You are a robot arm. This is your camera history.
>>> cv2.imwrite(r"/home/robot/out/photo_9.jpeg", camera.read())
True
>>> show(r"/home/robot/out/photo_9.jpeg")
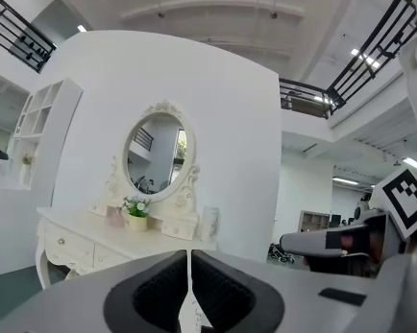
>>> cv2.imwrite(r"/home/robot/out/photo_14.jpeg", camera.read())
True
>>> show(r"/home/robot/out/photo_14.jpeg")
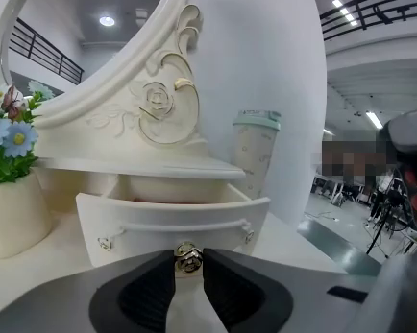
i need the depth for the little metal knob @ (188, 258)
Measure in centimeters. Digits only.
9.2
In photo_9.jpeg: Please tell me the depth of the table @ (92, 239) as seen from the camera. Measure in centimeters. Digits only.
41.7
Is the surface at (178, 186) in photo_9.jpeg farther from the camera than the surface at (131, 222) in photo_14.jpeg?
Yes
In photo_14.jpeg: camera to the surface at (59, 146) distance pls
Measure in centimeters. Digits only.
19.1
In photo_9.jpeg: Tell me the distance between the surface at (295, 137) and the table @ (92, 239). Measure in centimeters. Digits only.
318.6
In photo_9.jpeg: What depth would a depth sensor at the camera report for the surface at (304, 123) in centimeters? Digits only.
247.8
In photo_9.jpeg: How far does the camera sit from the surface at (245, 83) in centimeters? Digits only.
102.3
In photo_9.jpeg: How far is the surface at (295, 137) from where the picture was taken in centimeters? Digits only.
263.0
